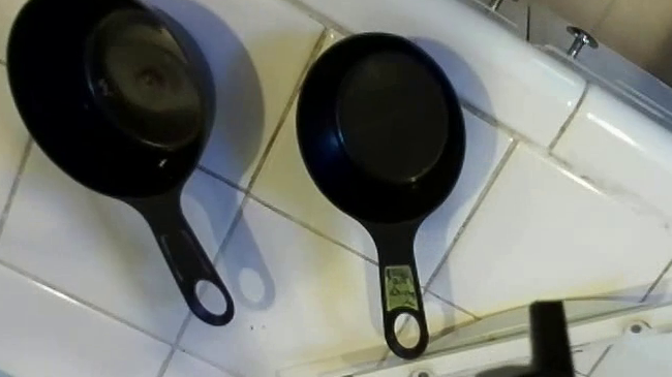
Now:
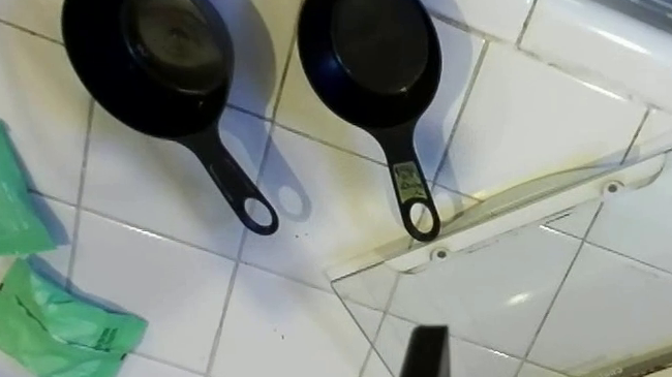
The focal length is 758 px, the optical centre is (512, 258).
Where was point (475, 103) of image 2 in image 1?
[489, 207]
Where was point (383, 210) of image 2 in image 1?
[360, 313]
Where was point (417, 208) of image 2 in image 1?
[403, 317]
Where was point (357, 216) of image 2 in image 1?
[328, 315]
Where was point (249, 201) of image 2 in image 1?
[202, 284]
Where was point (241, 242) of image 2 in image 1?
[183, 325]
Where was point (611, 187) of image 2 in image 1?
[635, 327]
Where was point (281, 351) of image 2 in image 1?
out of view
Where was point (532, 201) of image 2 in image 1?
hidden
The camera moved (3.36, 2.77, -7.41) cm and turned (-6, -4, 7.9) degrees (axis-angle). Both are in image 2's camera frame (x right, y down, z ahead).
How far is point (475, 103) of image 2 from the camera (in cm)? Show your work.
Match in image 1: (489, 207)
Lens distortion: small
Without the rotation = (489, 207) rotated by (6, 4, -7.9) degrees = (529, 127)
Shift in x = 529 − 475 = 54 px
Pixels from centre = 529 − 512 = 17 px
Depth = (focal length × move right − pixels from centre × move ahead) ÷ shift = (758 × 3.36 − 17 × (-7.41)) ÷ 54 = (2546.88 − (-125.97)) ÷ 54 = 2672.85 ÷ 54 = 49.5 cm
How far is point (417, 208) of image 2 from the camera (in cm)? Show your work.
Match in image 1: (403, 317)
Lens distortion: small
Without the rotation = (403, 317) rotated by (6, 4, -7.9) degrees = (460, 248)
Shift in x = 460 − 417 = 43 px
Pixels from centre = 460 − 512 = -52 px
Depth = (focal length × move right − pixels from centre × move ahead) ÷ shift = (758 × 3.36 − (-52) × (-7.41)) ÷ 43 = (2546.88 − 385.32) ÷ 43 = 2161.56 ÷ 43 = 50.3 cm
